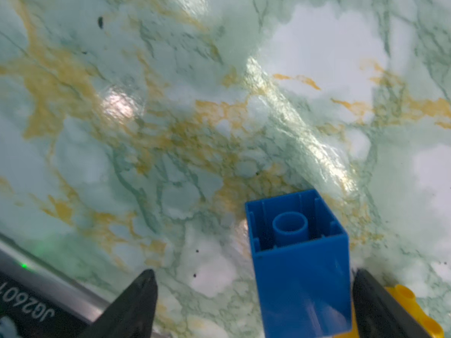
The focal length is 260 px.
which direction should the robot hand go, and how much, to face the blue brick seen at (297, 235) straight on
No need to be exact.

Right 2 centimeters; up 2 centimeters

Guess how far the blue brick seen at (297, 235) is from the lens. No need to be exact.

9 centimeters

